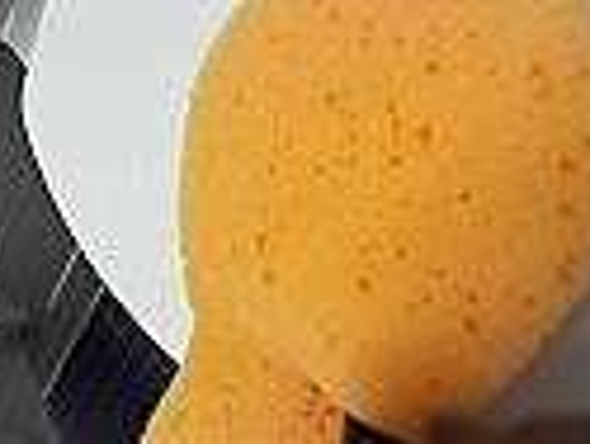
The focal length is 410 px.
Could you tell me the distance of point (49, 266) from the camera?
2.868 feet

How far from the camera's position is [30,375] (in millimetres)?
911

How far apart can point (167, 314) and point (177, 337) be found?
14 millimetres

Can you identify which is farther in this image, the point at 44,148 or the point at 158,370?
the point at 158,370

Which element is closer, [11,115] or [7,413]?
[11,115]

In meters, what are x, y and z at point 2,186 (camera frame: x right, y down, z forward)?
(-0.479, -0.058, 0.697)

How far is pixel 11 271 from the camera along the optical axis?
0.82m

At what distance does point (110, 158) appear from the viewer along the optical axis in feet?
0.82

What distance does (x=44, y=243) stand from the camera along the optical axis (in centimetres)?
82.9

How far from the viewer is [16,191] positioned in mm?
719

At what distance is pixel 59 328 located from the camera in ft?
3.33

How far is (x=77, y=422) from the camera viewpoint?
42.26 inches

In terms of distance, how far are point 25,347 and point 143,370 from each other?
25.7cm

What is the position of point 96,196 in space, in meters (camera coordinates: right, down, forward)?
(-0.121, -0.016, 0.258)

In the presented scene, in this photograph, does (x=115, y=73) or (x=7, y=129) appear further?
(x=7, y=129)

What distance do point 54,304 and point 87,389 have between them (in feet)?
0.83

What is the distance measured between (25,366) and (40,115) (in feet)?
2.79
